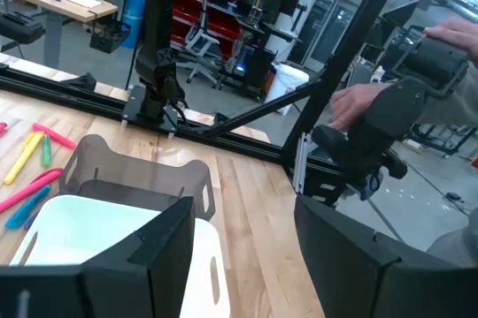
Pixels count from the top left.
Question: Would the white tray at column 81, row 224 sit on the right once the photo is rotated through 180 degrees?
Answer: yes

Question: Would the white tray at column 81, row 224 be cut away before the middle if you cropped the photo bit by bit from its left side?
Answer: yes

